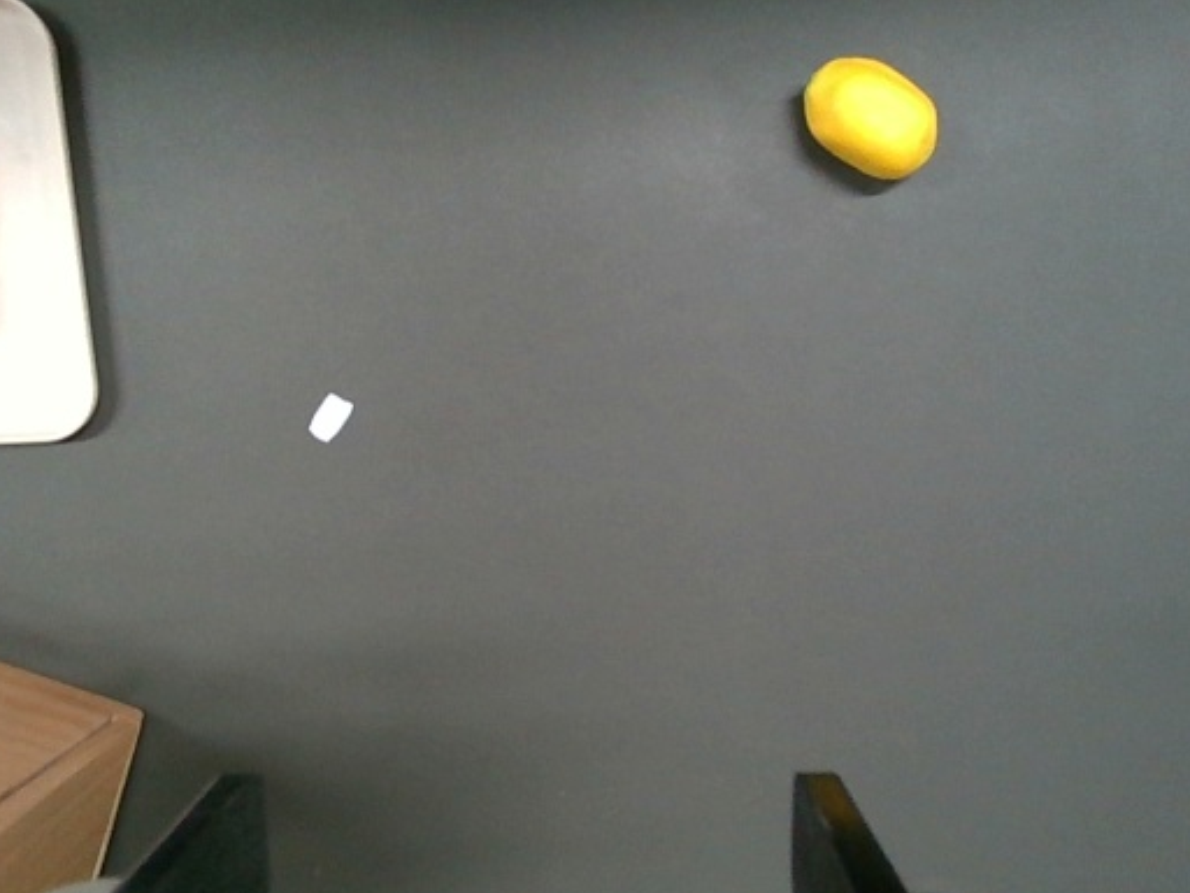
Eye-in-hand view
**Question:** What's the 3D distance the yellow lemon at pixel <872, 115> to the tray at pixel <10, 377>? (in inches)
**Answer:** 21.5

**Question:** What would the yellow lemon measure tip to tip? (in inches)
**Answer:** 3.1

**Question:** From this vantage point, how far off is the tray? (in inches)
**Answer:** 22.2

